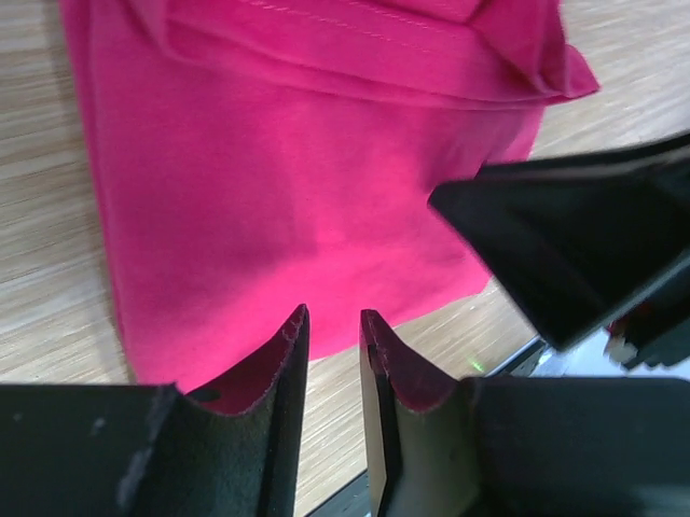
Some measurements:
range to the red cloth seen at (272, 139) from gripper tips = 62 mm
